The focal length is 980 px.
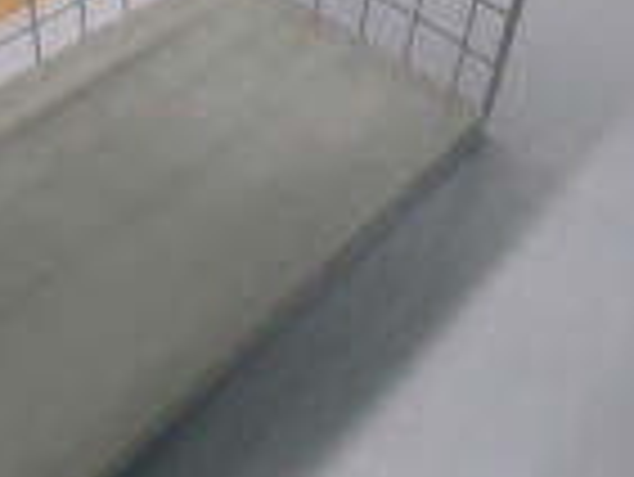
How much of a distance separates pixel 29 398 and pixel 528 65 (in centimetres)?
27.6

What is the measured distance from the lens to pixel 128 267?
1.115 feet

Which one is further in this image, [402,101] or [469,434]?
[402,101]

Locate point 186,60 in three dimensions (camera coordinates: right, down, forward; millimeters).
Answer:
(-55, -76, 413)

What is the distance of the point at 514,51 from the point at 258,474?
0.825 feet

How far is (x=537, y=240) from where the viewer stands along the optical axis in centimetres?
38.5

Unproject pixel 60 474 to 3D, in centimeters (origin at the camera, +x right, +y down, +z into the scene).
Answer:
(-7.4, 6.8, 28.9)

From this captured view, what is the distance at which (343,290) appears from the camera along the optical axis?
0.36 metres

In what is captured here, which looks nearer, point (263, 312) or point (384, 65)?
point (263, 312)

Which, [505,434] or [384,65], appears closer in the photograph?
[505,434]

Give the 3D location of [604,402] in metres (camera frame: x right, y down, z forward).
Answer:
(0.101, 0.057, 0.339)

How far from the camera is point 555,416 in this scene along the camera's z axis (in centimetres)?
33.3

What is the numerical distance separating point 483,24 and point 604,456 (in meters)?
0.23

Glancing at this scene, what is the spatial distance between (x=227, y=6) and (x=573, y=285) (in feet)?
0.65

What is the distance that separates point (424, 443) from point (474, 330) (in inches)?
2.00

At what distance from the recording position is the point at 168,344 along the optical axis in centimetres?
32.1

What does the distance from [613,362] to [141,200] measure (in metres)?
0.18

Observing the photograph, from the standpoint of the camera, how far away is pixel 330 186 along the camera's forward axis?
0.37 meters

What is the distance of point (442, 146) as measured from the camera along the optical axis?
0.39 metres

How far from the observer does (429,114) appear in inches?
15.90

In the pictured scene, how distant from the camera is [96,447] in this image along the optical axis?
296 mm
